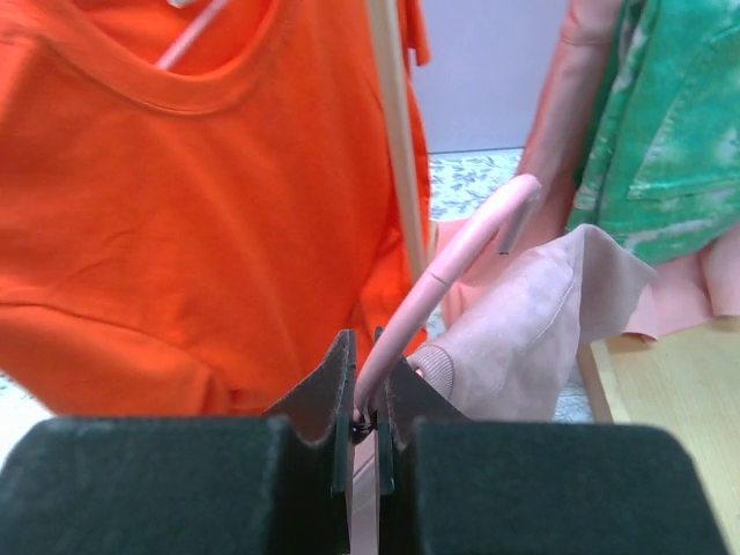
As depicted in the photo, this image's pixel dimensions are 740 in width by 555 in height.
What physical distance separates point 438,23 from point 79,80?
0.510 meters

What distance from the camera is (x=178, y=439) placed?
1.32 inches

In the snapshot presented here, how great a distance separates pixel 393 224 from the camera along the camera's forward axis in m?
0.529

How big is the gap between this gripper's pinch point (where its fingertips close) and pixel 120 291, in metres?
0.156

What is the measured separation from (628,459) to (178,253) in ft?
0.878

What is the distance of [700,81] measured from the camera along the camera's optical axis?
1.021ft

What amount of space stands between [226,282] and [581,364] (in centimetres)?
38.7

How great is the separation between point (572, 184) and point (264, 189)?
32.3cm

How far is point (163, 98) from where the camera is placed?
228 mm

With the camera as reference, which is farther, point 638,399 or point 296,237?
point 638,399

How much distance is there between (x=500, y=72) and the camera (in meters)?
0.631

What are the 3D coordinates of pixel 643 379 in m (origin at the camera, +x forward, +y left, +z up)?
(0.479, -0.290, -0.103)

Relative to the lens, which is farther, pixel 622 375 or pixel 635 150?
pixel 622 375

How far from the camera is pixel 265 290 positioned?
14.14 inches

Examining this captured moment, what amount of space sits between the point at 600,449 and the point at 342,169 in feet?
1.321

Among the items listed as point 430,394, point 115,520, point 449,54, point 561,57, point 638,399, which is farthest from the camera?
point 449,54

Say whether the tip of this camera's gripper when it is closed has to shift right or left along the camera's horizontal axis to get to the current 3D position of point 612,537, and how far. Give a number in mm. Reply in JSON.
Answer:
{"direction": "right", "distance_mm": 17}

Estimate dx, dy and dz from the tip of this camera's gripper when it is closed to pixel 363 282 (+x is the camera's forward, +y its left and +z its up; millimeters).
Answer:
(387, 7, 19)

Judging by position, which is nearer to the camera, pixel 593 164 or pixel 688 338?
pixel 593 164

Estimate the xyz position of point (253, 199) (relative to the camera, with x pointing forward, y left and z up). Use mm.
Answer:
(320, 82, 59)

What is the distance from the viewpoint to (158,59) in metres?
0.233

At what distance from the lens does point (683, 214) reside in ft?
1.345

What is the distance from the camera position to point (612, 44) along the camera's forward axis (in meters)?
0.329

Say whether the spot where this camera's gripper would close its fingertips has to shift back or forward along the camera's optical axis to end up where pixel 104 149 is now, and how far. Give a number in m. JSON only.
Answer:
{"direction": "forward", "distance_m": 0.061}

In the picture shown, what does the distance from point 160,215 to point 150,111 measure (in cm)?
5.4

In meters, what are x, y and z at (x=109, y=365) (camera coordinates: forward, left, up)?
(0.230, 0.133, -0.043)

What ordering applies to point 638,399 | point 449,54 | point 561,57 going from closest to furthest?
point 561,57
point 638,399
point 449,54
